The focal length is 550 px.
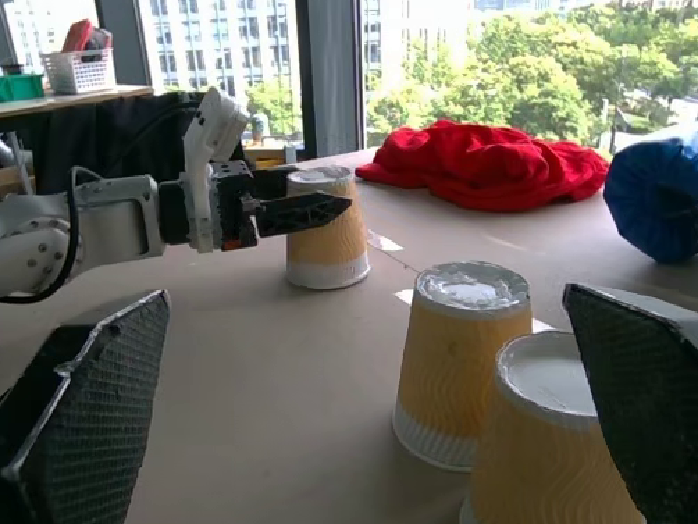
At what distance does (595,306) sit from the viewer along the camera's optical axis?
0.310ft

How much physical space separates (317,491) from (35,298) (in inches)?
9.07

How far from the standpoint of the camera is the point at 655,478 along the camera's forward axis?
0.261ft

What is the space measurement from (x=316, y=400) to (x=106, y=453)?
9.92 inches

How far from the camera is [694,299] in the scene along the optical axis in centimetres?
39.4

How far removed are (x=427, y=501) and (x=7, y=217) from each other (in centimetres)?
29.5

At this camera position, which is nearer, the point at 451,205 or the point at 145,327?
the point at 145,327

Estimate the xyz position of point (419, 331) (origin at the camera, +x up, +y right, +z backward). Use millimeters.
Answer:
(-33, 33, -265)

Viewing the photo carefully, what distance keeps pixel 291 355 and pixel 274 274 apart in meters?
0.124

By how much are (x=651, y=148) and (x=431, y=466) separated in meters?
0.293

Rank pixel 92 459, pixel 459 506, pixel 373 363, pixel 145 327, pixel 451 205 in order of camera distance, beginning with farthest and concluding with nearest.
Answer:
pixel 451 205, pixel 373 363, pixel 459 506, pixel 145 327, pixel 92 459

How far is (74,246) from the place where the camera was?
0.342m

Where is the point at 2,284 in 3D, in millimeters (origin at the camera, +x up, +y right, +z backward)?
(-14, -215, -329)

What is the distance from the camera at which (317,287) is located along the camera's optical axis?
1.431ft

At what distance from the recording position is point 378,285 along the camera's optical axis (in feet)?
1.449

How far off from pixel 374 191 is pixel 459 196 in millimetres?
114

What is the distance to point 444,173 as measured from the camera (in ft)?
2.148

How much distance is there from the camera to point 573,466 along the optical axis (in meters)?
0.191

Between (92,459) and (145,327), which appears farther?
(145,327)

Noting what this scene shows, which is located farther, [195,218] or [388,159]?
[388,159]

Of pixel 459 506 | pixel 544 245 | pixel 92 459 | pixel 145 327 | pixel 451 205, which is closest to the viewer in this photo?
pixel 92 459

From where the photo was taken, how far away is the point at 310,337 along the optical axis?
0.378m

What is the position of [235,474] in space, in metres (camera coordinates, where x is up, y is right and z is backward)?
(-0.104, -0.056, -0.271)
